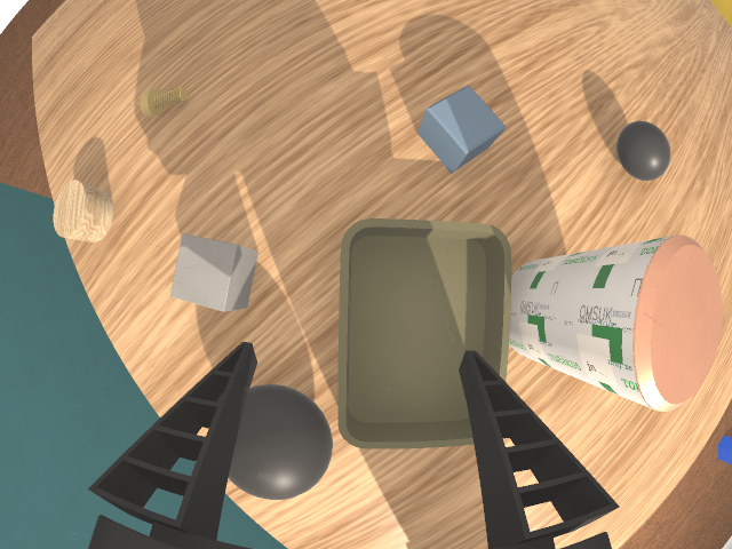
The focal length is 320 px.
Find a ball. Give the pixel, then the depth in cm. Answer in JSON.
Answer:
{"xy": [280, 444], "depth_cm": 12.7}

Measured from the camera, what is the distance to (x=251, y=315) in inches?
7.48

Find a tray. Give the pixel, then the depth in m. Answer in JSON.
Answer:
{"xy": [418, 327], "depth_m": 0.187}

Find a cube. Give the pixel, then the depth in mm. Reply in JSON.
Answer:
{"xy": [460, 128], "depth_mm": 160}

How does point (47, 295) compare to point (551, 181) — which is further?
point (47, 295)

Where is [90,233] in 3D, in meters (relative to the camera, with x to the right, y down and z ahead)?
(-0.208, -0.031, 0.176)

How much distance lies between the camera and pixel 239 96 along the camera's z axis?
0.20 m

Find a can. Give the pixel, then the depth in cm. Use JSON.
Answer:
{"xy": [623, 318], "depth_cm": 7.9}

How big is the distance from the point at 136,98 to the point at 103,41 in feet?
0.48

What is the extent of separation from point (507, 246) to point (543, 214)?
0.202 feet

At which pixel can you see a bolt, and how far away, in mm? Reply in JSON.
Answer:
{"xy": [157, 100], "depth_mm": 180}

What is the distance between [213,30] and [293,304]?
0.25m

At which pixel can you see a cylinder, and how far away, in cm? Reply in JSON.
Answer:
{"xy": [82, 212], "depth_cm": 15.8}

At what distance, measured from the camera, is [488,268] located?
18.5 centimetres

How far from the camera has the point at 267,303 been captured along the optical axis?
7.50 inches

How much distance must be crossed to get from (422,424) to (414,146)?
17.8cm

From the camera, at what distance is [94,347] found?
464mm

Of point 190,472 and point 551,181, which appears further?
point 190,472

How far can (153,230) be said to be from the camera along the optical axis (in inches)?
7.55

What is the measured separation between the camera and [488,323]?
181mm

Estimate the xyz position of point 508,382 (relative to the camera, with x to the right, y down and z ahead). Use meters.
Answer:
(0.095, 0.072, 0.189)

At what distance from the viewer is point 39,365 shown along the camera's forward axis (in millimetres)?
309
